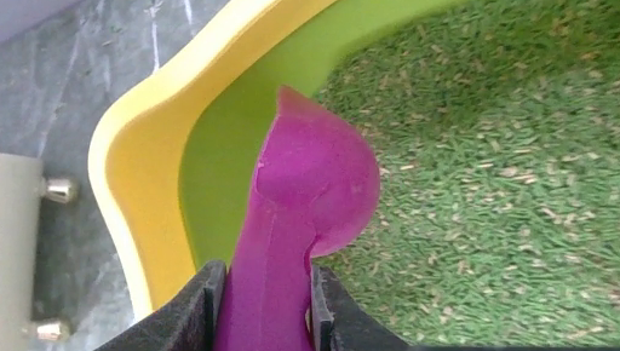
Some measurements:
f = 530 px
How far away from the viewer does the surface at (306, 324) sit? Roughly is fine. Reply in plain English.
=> The distance from the camera to the surface at (306, 324) is 12 centimetres.
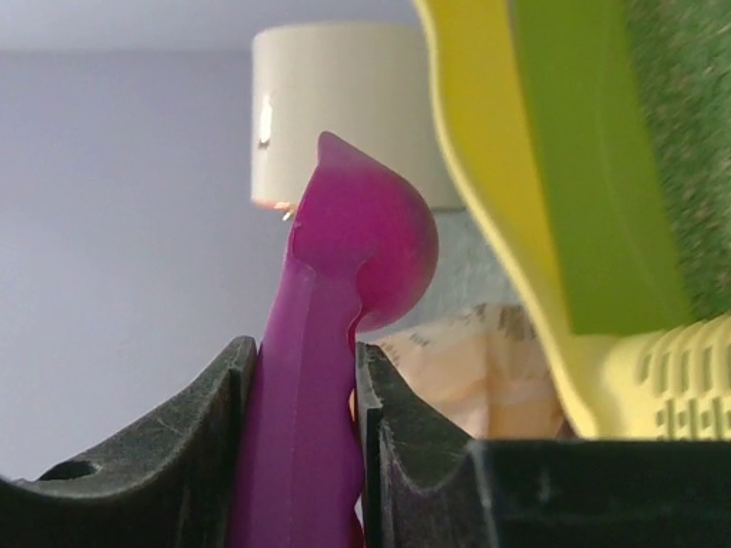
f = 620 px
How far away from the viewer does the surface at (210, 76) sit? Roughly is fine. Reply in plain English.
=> The distance from the camera to the surface at (210, 76) is 98 centimetres.
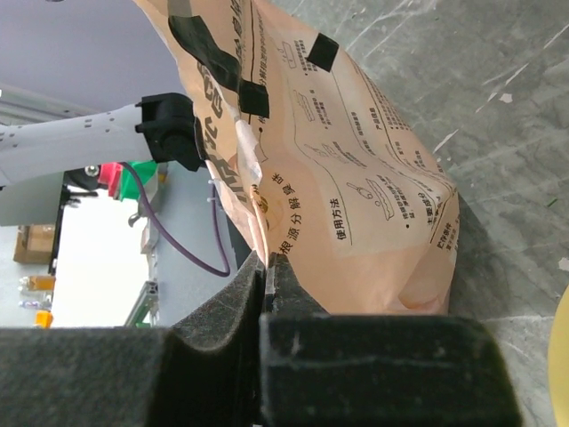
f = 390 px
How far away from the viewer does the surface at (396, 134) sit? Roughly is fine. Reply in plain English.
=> The distance from the camera to the surface at (396, 134) is 25 centimetres.
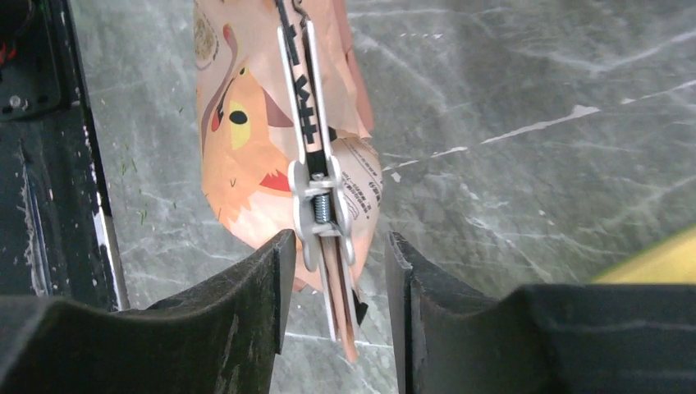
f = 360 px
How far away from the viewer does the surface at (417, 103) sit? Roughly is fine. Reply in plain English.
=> The distance from the camera to the surface at (417, 103) is 31 centimetres.
